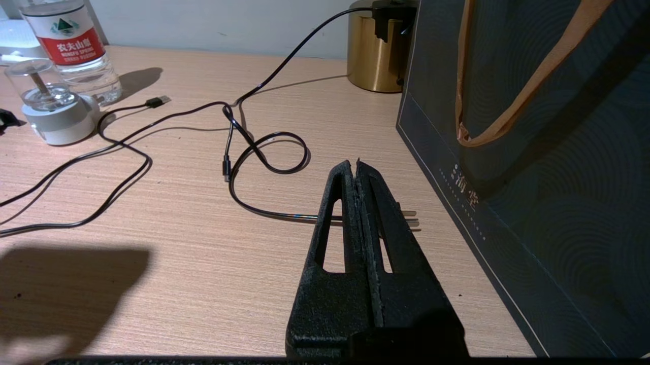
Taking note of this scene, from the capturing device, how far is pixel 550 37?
178 mm

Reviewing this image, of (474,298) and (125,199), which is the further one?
(125,199)

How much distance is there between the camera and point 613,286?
16.7cm

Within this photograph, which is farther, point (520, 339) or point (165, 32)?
point (165, 32)

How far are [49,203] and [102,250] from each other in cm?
10.0

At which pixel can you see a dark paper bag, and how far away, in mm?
(532, 152), 207 mm

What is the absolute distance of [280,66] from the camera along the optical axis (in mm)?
547

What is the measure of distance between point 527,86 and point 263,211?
0.795 ft

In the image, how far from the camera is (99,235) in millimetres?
304

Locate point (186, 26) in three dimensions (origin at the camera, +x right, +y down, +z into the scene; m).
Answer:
(-0.257, -0.289, 0.601)

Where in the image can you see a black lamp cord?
[263, 152]

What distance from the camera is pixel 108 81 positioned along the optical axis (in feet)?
1.506

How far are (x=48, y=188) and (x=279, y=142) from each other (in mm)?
252

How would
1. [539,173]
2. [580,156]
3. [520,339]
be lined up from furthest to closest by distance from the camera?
[520,339]
[539,173]
[580,156]

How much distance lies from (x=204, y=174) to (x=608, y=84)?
34.4cm

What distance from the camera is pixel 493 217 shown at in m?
0.259

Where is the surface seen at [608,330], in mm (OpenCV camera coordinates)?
(152, 79, 174)

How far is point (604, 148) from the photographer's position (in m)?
0.160

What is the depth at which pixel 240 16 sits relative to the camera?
575mm
